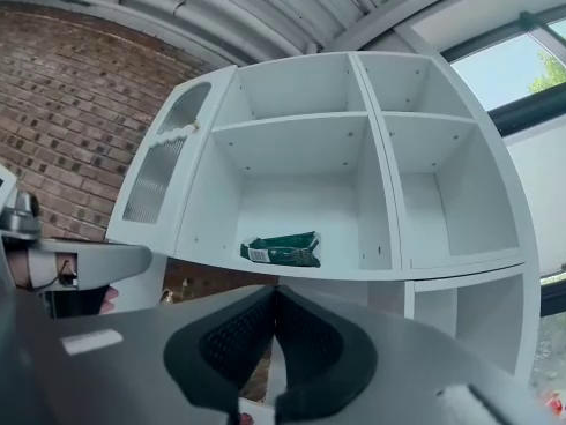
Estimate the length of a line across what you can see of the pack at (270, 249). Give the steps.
True size ~ 13.6 cm
Edges: (240, 249), (314, 249)
Size in the image = 314 - 240 = 74 px
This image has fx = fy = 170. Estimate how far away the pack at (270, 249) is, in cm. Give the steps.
Distance = focal length * true size / size in the image = 170 * 13.6 / 74 = 31.2 cm
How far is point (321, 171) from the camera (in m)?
0.537
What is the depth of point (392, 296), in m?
0.234
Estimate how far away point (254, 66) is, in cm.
50.8
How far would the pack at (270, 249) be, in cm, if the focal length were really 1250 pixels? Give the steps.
Distance = focal length * true size / size in the image = 1250 * 13.6 / 74 = 229.7 cm
